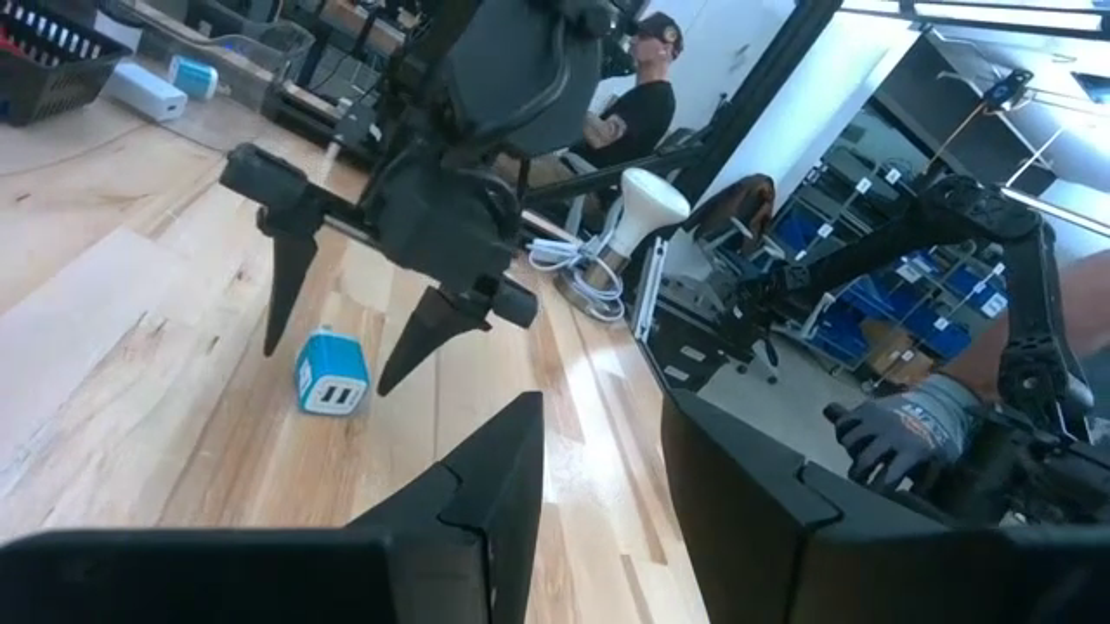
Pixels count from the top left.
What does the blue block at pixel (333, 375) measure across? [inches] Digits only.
1.6
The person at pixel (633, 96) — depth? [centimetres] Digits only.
222.1
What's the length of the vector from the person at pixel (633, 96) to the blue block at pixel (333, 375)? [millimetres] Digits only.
2158
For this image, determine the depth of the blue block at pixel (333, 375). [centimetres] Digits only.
31.0
